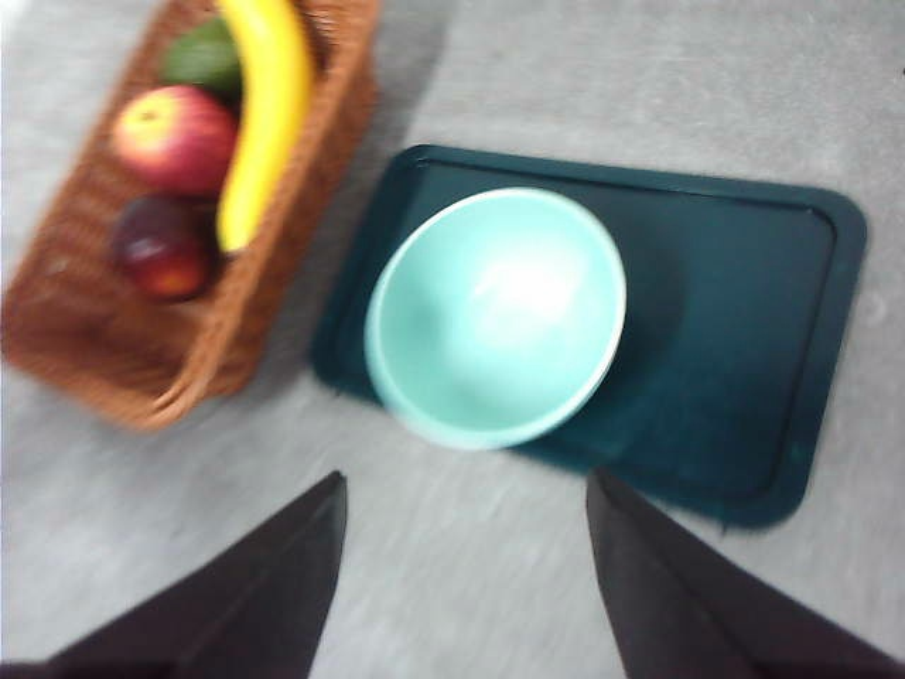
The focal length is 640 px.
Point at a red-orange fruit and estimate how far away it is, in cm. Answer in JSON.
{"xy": [176, 139], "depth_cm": 38.9}
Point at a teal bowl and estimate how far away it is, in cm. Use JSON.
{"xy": [495, 318], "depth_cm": 34.4}
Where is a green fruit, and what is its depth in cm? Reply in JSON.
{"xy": [205, 57], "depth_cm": 40.8}
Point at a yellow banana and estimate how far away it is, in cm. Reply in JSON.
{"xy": [263, 112], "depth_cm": 37.9}
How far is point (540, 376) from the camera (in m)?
0.324
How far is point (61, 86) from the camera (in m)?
0.576
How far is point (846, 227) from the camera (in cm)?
29.2
